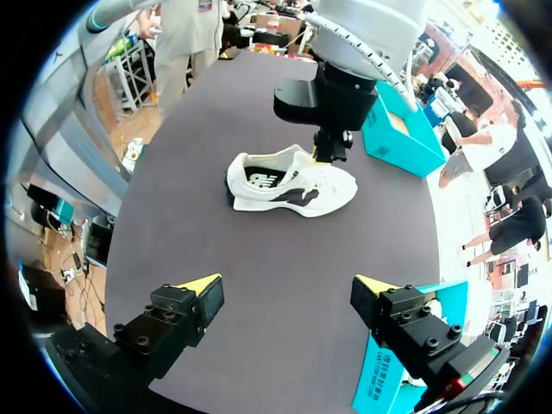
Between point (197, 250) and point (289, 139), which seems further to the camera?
point (289, 139)

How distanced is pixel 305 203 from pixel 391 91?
69.8 cm

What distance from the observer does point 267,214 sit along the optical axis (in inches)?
15.18

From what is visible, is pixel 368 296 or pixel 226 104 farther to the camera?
pixel 226 104

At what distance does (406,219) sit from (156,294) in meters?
0.597

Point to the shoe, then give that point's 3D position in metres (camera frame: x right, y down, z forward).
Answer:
(293,185), at (0.009, -0.046, 0.319)

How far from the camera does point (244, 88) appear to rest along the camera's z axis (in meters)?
0.515

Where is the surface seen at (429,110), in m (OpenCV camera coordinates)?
(1.880, -1.356, 1.593)

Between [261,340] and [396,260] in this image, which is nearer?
[261,340]

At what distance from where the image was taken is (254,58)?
2.029 feet

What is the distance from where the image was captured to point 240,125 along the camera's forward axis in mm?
451

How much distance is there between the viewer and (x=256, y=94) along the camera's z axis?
0.513 metres

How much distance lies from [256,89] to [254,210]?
453 millimetres

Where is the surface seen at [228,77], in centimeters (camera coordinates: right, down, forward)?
(-22.8, -51.6, 52.7)

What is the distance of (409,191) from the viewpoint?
1.717 ft

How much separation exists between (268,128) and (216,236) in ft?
1.061

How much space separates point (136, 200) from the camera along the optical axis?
31.9 centimetres

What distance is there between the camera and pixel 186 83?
788 mm
